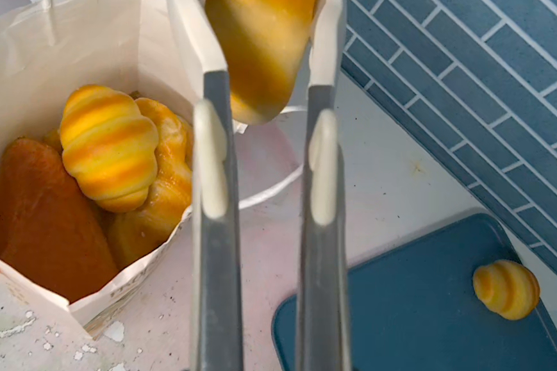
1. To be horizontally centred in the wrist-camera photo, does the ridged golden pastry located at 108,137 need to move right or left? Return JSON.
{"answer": "right"}
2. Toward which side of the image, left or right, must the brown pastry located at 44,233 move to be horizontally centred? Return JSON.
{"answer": "right"}
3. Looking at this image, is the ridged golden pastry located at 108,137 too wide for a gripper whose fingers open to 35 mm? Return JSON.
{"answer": true}
